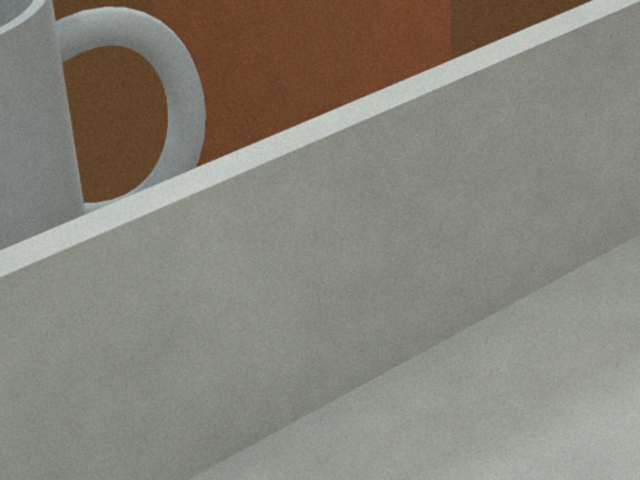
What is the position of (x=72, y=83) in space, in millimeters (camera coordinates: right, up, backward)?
(-402, 254, -2615)

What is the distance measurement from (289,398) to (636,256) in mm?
116

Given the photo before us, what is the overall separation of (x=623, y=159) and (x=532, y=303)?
47mm

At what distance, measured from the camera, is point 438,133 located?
15.07 inches

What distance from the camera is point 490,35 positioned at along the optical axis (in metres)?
2.680

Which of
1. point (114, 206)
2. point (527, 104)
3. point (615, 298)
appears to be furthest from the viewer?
point (615, 298)

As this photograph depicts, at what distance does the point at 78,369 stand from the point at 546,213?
142 millimetres

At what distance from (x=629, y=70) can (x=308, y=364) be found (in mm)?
118

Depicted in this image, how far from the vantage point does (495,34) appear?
8.799 ft

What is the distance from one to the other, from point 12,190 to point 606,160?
0.156 metres

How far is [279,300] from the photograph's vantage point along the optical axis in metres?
0.369

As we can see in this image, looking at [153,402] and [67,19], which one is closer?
[153,402]

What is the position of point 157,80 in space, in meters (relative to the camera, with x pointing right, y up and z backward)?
(-0.263, 0.258, -2.606)

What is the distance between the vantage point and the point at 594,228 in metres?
0.438

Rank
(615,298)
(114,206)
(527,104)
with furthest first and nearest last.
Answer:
1. (615,298)
2. (527,104)
3. (114,206)

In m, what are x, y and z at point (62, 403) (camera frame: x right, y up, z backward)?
(-0.054, -0.034, -0.339)

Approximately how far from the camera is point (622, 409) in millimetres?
385

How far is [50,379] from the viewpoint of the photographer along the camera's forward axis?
33.5cm

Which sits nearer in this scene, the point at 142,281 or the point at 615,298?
the point at 142,281

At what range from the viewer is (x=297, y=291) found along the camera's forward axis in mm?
372

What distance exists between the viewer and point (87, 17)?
16.01 inches

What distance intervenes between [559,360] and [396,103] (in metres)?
0.082
